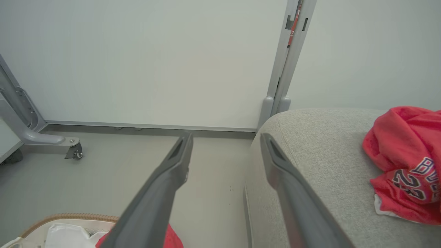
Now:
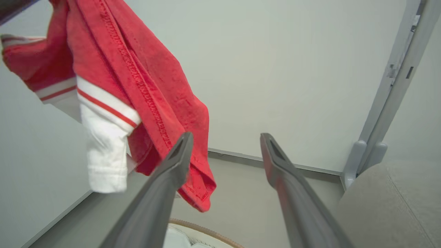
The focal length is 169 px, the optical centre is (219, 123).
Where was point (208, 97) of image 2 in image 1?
[103, 60]
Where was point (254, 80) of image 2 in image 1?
[155, 35]
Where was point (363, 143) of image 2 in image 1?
[271, 99]
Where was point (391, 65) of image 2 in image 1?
[288, 16]
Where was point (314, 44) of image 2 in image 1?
out of view
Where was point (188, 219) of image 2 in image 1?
[98, 207]
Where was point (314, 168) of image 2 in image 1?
[232, 128]
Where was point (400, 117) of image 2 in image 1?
[299, 71]
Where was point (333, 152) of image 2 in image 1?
[247, 111]
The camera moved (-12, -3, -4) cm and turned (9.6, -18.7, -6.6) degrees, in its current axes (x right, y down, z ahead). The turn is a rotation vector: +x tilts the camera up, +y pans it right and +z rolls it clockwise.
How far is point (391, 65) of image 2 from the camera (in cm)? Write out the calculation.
In image 1: (288, 16)
Lens distortion: too large to triangulate
Estimated depth ≈ 47.7 cm
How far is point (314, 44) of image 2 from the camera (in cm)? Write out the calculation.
In image 1: out of view, so can't triangulate
Estimated depth ≈ 51.9 cm
